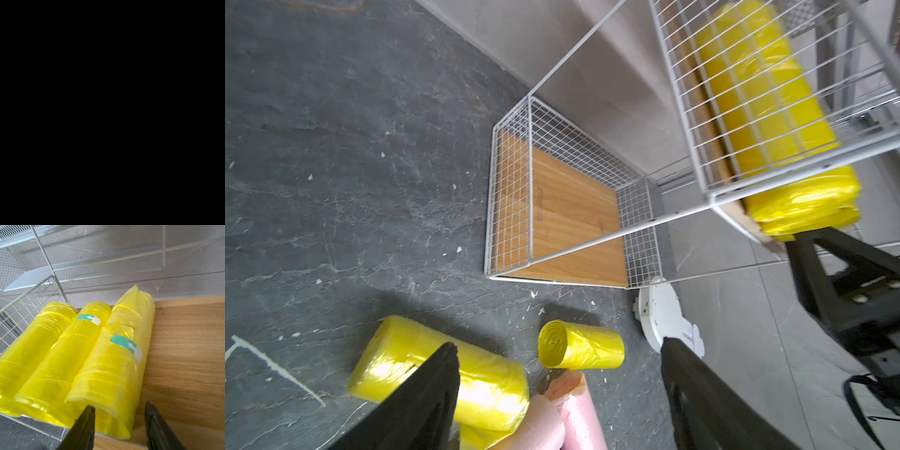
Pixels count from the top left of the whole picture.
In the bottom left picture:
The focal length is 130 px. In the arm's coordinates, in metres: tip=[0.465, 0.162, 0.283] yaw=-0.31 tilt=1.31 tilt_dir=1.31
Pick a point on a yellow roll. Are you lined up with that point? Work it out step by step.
Yellow roll: at (114, 351)
Where the gripper would land if lowered vertically: (122, 409)
Gap right in the picture ≈ 0.000 m
Gap up in the picture ≈ 0.024 m
Picture right, in the arm's axes = (cos(yaw), sin(yaw)) = (cos(-0.31), sin(-0.31)) = (0.952, -0.305)
Picture up, in the arm's axes = (-sin(yaw), cos(yaw)) = (0.305, 0.952)
Move = gap right × picture right + gap up × picture up = 0.000 × (0.952, -0.305) + 0.024 × (0.305, 0.952) = (0.007, 0.023) m
Goal = tip + move = (0.465, 0.162) + (0.007, 0.023) = (0.472, 0.185) m
Length of the move = √(0.007² + 0.023²) = 0.024 m
Lined up (within 0.02 m)? 0.024 ≥ 0.02, so no
